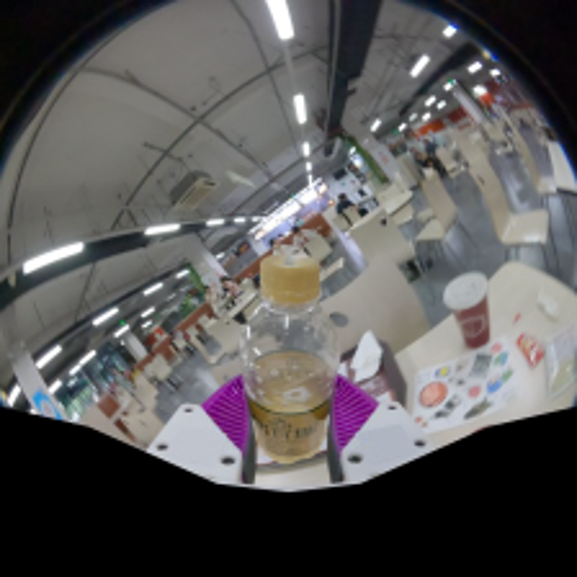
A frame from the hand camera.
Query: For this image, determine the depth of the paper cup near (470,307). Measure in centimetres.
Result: 26.3
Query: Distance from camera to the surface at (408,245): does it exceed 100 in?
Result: No
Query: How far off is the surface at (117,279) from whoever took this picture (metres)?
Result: 5.000
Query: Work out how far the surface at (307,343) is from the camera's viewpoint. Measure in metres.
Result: 0.091
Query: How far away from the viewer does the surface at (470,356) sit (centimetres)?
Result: 29.9
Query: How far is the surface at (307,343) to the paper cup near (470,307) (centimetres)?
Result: 32.3
